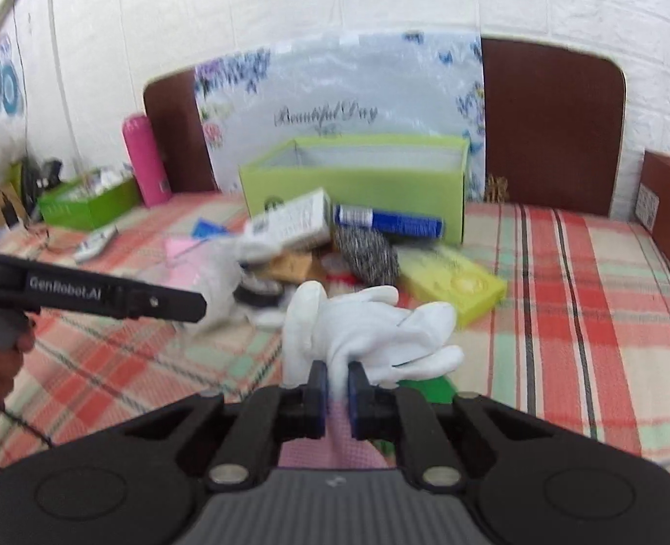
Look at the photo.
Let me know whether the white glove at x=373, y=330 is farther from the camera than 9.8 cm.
yes

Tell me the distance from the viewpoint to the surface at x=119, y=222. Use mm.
around 629 mm

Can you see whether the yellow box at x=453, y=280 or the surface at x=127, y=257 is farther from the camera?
the surface at x=127, y=257

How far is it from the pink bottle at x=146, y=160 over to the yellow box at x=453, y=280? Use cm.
around 62.5 cm

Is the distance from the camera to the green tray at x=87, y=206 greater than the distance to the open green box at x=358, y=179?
yes

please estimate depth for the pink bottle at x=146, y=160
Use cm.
around 63.7 cm

